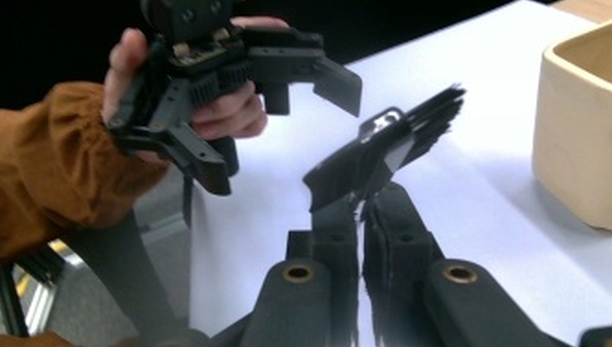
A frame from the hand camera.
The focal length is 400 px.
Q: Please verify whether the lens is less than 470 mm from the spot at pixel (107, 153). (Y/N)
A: Y.
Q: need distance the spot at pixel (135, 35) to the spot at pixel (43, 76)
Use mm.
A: 943 mm or so.
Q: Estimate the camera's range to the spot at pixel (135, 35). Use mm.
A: I'd estimate 245 mm.
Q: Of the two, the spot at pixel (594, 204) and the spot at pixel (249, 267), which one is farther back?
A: The spot at pixel (249, 267).
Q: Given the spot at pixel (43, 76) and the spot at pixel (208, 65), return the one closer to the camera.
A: The spot at pixel (208, 65) is closer to the camera.
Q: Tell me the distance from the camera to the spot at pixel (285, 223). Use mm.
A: I'd say 355 mm.
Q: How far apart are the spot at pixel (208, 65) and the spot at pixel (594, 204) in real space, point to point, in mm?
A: Estimated: 255 mm.
